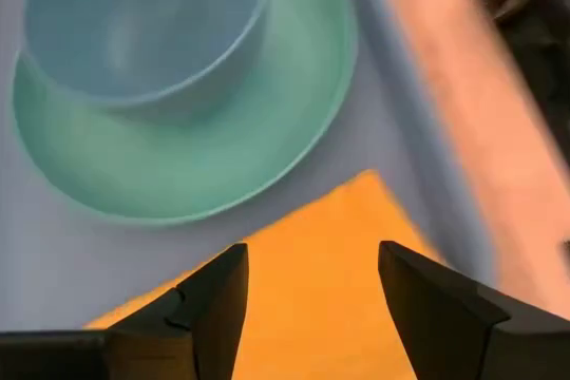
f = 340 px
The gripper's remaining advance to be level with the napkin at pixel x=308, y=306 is 7.7 cm.
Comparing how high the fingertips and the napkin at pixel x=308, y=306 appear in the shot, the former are higher.
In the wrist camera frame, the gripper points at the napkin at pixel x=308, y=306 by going down.
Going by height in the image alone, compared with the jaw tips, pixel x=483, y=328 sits lower.
